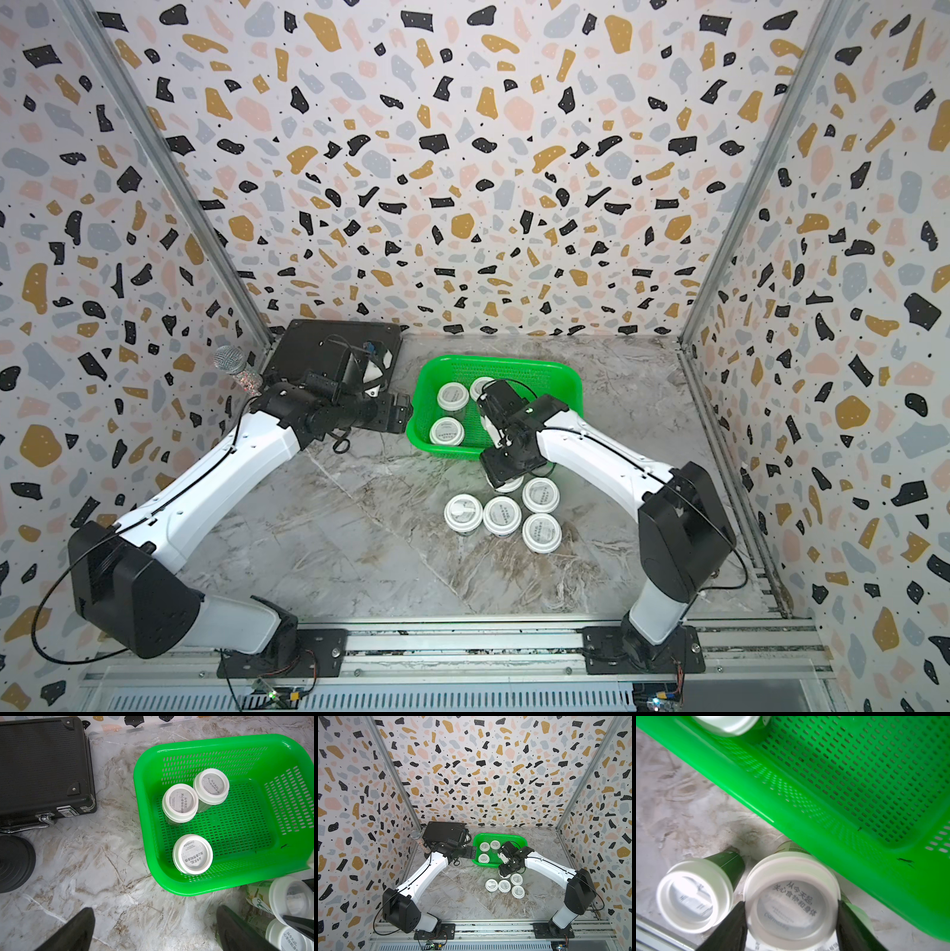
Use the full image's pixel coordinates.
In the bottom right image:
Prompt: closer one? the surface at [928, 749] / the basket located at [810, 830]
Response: basket located at [810, 830]

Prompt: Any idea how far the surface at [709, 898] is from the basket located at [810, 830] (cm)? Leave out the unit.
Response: 12.0

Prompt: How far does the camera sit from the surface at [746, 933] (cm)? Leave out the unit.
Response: 9.1

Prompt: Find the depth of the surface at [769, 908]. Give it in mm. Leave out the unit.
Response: 91

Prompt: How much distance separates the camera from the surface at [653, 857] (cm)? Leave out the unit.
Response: 21.0

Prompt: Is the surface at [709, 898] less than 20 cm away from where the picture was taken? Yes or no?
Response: Yes

